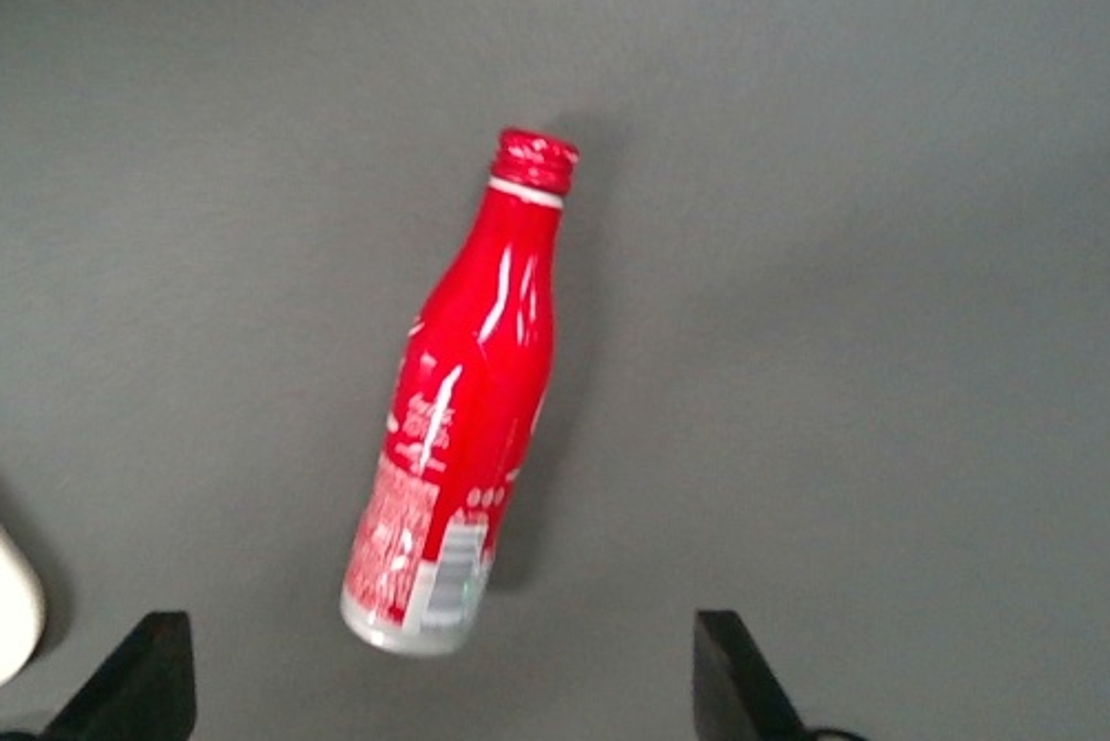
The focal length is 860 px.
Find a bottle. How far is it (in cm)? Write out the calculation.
Location: (474, 368)
Endpoints: (400, 651), (538, 133)
Size in the image = sqrt((538 - 400)^2 + (651 - 133)^2) = 536 px
Real size: about 17.4 cm
Distance from the camera = focal length * real size / size in the image = 860 * 17.4 / 536 = 27.9 cm
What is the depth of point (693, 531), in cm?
32.9
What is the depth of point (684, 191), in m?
0.306
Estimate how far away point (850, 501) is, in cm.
32.5
